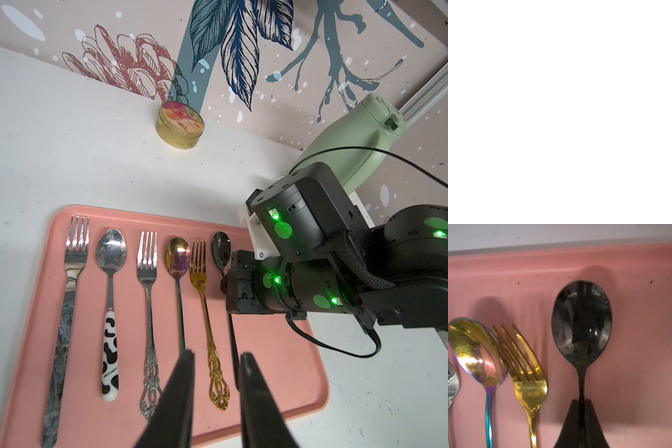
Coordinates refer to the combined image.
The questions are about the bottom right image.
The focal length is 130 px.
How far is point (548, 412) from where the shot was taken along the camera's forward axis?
10.4 centimetres

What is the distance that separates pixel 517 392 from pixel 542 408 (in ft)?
0.074

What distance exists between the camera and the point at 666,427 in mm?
81

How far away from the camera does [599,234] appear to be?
8.5cm

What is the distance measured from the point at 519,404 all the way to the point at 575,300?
0.090 meters

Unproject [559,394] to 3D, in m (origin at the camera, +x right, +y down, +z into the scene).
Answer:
(0.000, 0.043, 0.100)

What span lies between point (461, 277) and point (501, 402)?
99mm

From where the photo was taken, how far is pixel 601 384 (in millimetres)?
91

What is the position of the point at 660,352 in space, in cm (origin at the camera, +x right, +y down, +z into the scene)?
(7.2, 1.1, 7.8)

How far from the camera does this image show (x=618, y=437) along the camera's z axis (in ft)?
0.298

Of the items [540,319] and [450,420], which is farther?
[450,420]

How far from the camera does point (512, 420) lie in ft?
0.371

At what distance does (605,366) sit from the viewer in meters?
0.089

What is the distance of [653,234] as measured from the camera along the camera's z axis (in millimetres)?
76

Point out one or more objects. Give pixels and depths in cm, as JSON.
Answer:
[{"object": "black spoon", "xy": [581, 321], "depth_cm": 7.7}, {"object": "gold fork", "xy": [529, 389], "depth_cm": 10.2}]

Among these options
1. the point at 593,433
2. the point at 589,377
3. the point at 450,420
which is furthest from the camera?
the point at 450,420

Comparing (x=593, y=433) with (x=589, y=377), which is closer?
(x=593, y=433)

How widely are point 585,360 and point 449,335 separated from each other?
0.091 m
